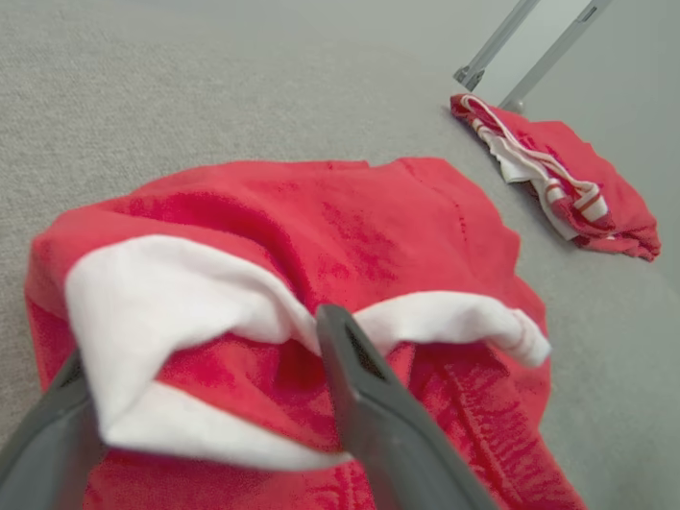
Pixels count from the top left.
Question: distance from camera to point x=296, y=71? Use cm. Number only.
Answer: 38.1

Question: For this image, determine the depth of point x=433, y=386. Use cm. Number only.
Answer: 15.7

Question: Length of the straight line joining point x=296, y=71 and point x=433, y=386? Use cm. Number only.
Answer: 29.9

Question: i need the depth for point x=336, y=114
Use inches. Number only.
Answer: 14.3

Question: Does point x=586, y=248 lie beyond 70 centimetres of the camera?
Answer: Nope

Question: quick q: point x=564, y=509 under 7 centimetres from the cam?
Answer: Nope

